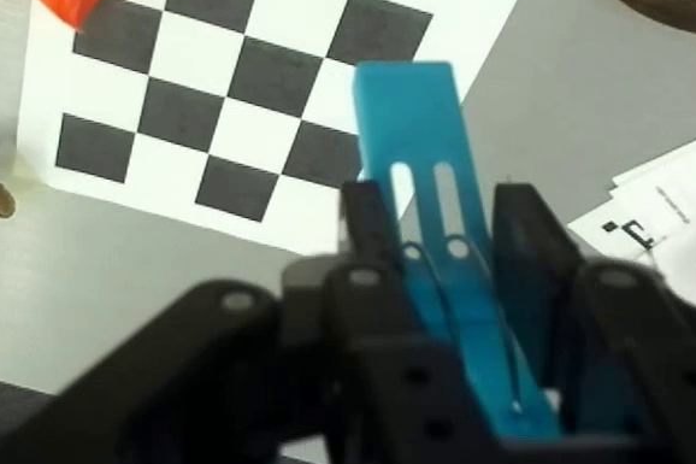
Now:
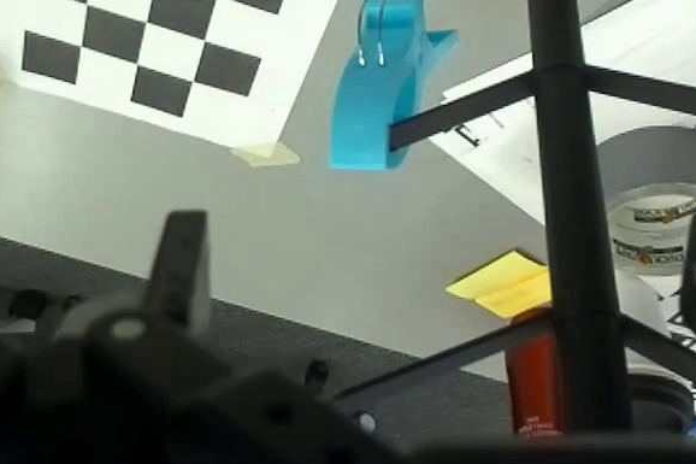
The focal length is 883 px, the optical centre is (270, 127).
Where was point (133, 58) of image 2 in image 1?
[203, 146]
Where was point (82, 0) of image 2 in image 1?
[143, 70]
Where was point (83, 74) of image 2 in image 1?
[136, 169]
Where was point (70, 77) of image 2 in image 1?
[118, 174]
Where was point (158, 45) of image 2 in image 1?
[238, 127]
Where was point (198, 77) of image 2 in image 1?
[287, 168]
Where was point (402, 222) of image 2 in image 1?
hidden
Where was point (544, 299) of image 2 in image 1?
out of view
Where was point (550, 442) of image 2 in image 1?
on the gripper
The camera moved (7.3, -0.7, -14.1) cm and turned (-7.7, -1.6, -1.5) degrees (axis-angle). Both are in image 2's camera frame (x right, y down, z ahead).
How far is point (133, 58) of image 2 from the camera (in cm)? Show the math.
In image 1: (203, 146)
Lens distortion: small
Corrected for the turn = (203, 146) rotated by (7.7, 1.6, 1.5) degrees = (229, 26)
Disparity in x = 229 − 133 = 96 px
Pixels from centre = 229 − 270 = -41 px
Depth = (focal length × move right − pixels from centre × move ahead) / disparity = (883 × 7.3 − (-41) × (-14.1)) / 96 = (6445.9 − 578.1) / 96 = 5867.8 / 96 = 61.1 cm
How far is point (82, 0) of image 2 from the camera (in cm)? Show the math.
In image 1: (143, 70)
Lens distortion: small
Corrected for the turn = (143, 70) rotated by (7.7, 1.6, 1.5) degrees = (169, -54)
Disparity in x = 169 − 82 = 87 px
Pixels from centre = 169 − 270 = -101 px
Depth = (focal length × move right − pixels from centre × move ahead) / disparity = (883 × 7.3 − (-101) × (-14.1)) / 87 = (6445.9 − 1424.1) / 87 = 5021.8 / 87 = 57.7 cm
